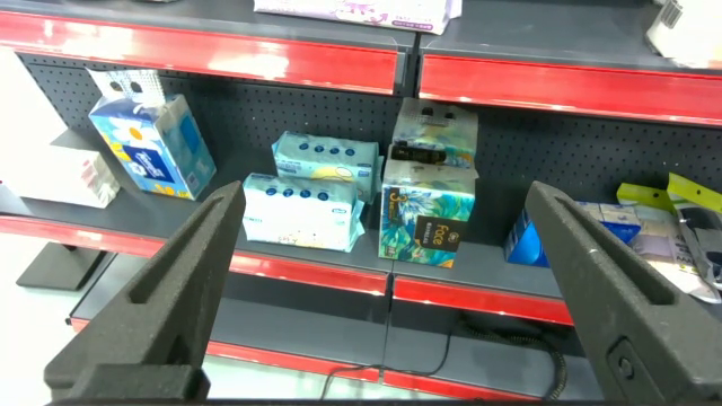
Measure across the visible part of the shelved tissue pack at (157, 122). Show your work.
Real size ≈ 17.3 cm
Opposite edges: (114, 154), (186, 103)
Size in the image = sqrt((186 - 114)^2 + (154 - 103)^2) = 88 px
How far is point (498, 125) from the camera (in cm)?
71.0
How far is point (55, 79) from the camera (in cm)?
77.3
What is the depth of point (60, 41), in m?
0.402
